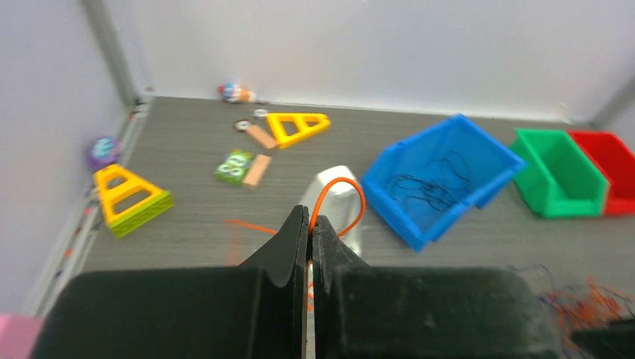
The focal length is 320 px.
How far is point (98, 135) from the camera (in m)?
0.615
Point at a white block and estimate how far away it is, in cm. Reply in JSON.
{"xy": [340, 203], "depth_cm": 36.6}
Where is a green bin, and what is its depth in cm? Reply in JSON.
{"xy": [567, 168], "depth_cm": 65.8}
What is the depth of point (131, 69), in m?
0.678
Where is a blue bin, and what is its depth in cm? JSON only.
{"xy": [439, 173], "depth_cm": 65.9}
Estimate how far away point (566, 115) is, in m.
0.860
